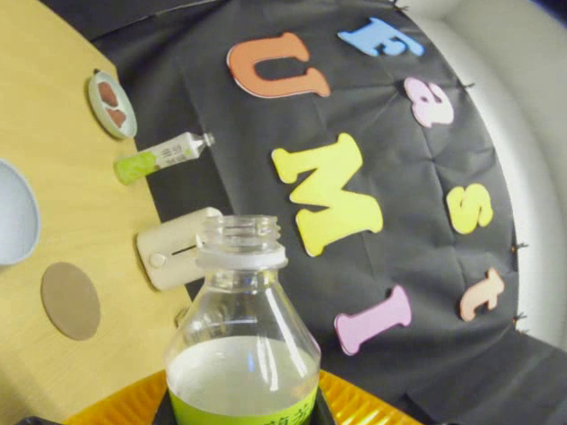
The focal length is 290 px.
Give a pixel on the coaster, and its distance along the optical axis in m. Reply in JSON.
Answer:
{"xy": [71, 300], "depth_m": 0.274}

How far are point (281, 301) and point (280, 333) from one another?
0.013m

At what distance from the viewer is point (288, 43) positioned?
828 mm

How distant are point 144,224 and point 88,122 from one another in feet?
1.011

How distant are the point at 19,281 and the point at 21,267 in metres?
0.021

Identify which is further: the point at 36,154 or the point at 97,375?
the point at 36,154

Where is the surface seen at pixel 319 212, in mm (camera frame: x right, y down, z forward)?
(106, -3, 838)

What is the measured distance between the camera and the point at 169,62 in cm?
74.1

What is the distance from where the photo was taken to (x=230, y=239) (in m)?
0.097

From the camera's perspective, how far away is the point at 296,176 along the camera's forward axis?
82.5cm

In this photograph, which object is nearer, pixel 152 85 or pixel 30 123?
pixel 30 123

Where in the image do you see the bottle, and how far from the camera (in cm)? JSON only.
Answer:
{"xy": [241, 376], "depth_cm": 8.0}

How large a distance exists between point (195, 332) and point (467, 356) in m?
1.266

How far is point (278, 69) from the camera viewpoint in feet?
2.691

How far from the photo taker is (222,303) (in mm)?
94

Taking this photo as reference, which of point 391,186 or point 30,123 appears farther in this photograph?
point 391,186

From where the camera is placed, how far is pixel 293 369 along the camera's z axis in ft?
0.283

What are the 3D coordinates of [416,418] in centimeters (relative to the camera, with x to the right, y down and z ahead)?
(49.4, 75.4, 64.7)

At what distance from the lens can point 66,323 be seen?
24.3 centimetres
